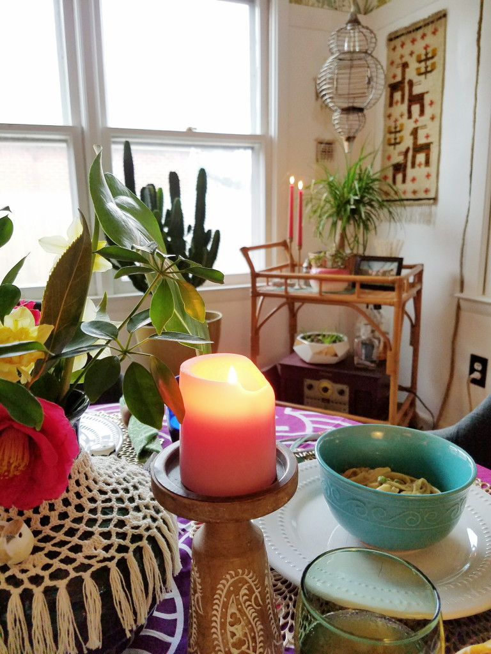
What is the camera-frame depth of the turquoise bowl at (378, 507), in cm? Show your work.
Edge pixels: (319, 474), (476, 474)
True size across the line of sight ≈ 17.2 cm
Size in pixels = 476 - 319 = 157 px
Focal length ≈ 490 px
Distance from the camera = focal length * true size / size in pixels = 490 * 17.2 / 157 = 53.7 cm
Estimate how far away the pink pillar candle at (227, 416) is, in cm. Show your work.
Edge pixels: (227, 353), (227, 496)
True size across the line of sight ≈ 10.1 cm
Size in pixels = 496 - 353 = 143 px
Distance from the camera = focal length * true size / size in pixels = 490 * 10.1 / 143 = 34.6 cm
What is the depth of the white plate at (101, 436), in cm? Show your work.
Edge pixels: (78, 434), (123, 434)
True size across the line of sight ≈ 7.8 cm
Size in pixels = 123 - 78 = 45 px
Distance from the camera = focal length * true size / size in pixels = 490 * 7.8 / 45 = 84.9 cm
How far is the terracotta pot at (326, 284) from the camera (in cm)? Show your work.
Edge pixels: (309, 280), (348, 282)
True size across the line of sight ≈ 14.7 cm
Size in pixels = sqrt((348 - 309)^2 + (282 - 280)^2) = 39 px
Distance from the camera = focal length * true size / size in pixels = 490 * 14.7 / 39 = 184.7 cm
